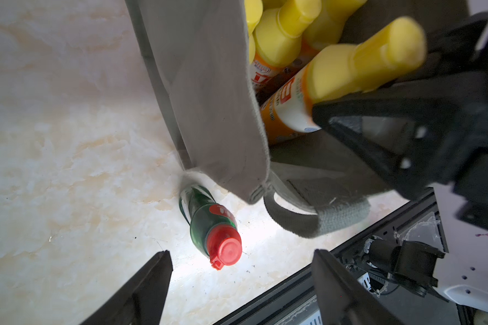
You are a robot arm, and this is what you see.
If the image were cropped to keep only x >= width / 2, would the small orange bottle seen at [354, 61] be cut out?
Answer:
no
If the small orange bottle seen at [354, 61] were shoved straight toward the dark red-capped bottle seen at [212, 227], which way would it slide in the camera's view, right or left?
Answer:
left
